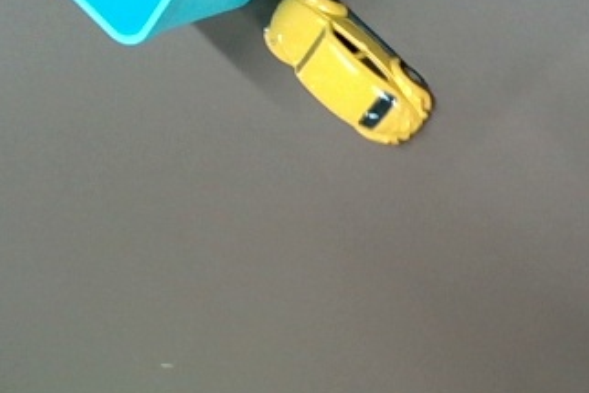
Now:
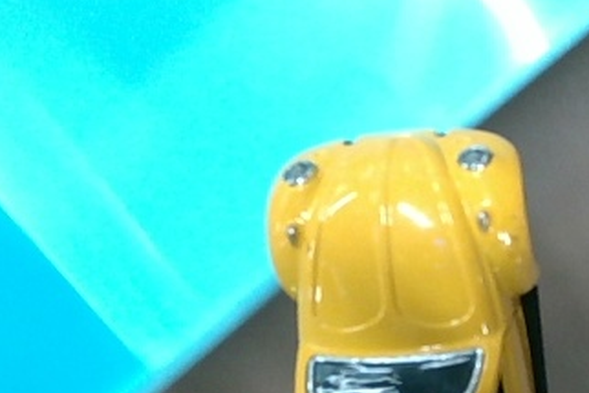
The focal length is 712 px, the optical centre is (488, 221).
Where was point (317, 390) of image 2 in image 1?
moved
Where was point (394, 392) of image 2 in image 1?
moved
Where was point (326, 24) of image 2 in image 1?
out of view
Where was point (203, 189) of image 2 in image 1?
out of view
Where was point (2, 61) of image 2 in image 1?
out of view
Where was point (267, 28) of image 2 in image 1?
out of view
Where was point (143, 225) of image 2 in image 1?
out of view
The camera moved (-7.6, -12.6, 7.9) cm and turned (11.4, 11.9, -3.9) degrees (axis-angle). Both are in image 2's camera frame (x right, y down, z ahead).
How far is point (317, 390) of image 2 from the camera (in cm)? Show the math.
Same point in image 1: it moved, so can't triangulate
Estimated depth ~ 11.8 cm
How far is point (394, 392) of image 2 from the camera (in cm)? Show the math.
Same point in image 1: it moved, so can't triangulate
Estimated depth ~ 11.5 cm
